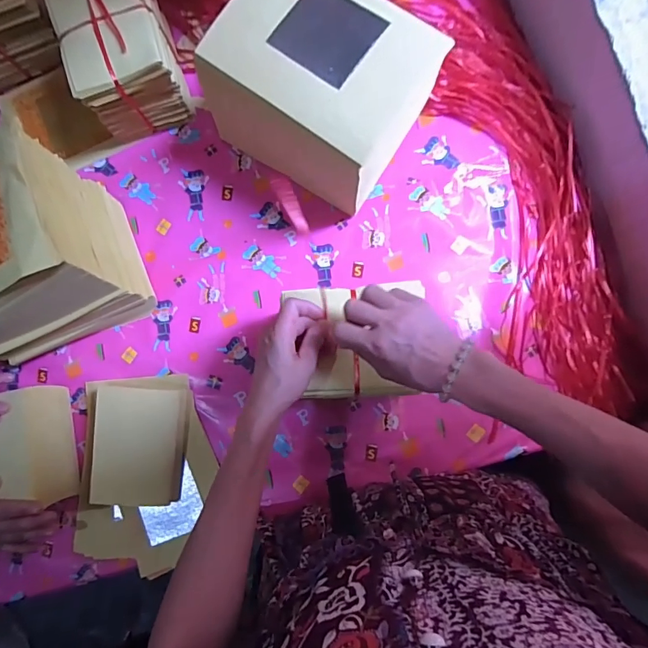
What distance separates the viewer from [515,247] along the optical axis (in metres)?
0.648

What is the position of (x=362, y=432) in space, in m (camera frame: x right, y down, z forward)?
(0.051, 0.154, 0.619)

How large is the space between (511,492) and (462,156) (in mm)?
449

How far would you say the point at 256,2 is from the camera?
495mm

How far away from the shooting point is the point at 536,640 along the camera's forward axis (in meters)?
0.223

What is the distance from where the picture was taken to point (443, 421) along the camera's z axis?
24.31 inches

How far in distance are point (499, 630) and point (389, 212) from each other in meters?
0.523

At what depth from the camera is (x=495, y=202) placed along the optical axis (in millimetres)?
645

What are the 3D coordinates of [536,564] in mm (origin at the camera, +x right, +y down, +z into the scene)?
(150, 172, 322)

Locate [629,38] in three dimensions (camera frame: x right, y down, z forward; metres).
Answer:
(0.321, -0.301, 0.522)

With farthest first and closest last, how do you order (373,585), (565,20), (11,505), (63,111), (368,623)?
(63,111), (565,20), (11,505), (373,585), (368,623)

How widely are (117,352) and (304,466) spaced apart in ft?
1.058

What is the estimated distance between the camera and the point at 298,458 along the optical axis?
61.7 centimetres

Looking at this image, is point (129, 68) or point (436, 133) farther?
point (436, 133)

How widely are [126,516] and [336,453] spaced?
1.051ft

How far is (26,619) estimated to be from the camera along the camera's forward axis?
4.228 ft

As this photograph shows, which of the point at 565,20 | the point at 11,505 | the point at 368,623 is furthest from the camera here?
the point at 565,20

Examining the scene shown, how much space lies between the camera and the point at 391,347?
1.332 feet

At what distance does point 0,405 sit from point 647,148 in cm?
81.0

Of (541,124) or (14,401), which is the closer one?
(14,401)

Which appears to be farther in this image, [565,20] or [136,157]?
[136,157]

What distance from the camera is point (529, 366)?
61.6cm

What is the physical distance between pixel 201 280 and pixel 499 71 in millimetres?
496
